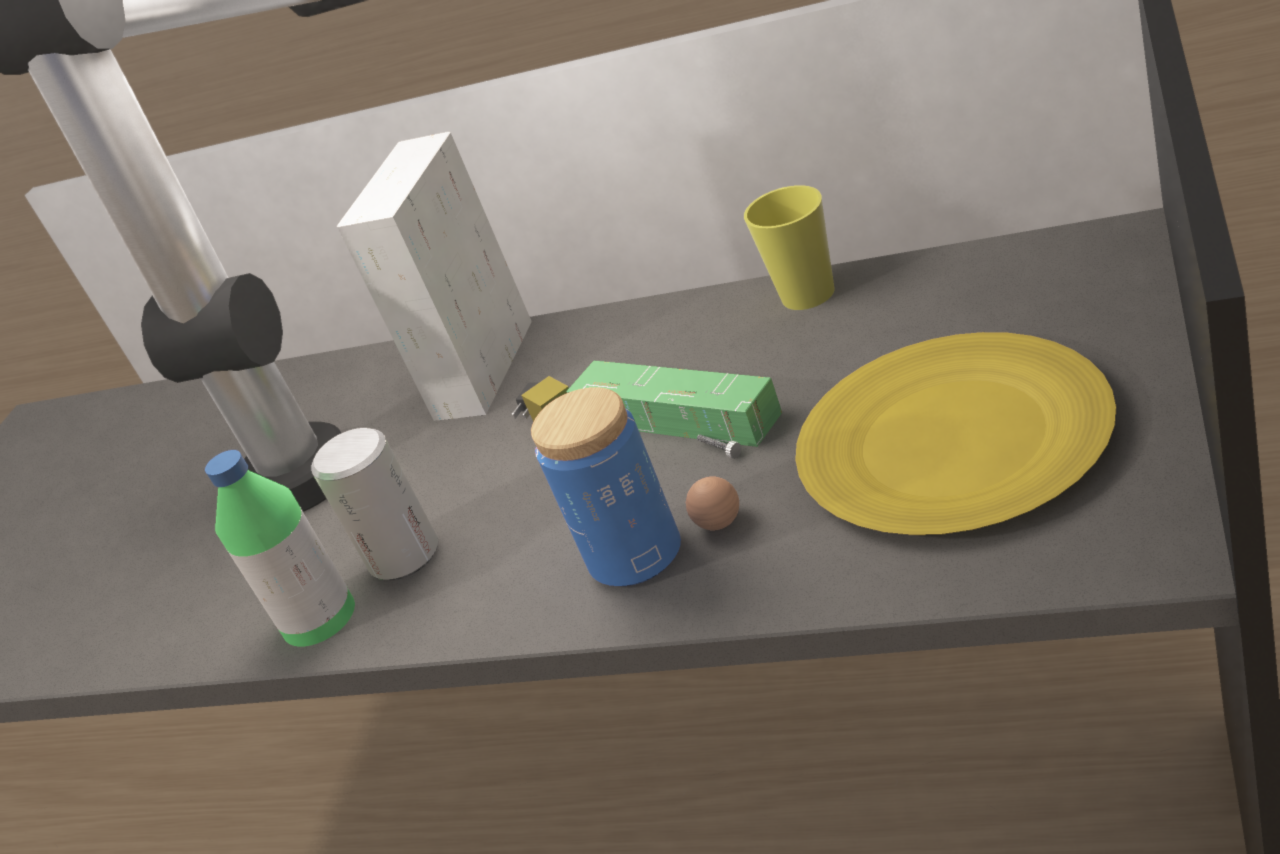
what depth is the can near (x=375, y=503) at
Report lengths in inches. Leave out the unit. 46.4
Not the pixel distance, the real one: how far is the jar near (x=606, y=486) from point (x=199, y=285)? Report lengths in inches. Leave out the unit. 17.2
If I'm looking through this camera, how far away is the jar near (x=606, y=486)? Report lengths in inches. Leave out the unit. 41.9
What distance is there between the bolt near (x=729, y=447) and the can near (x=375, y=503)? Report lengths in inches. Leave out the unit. 11.7
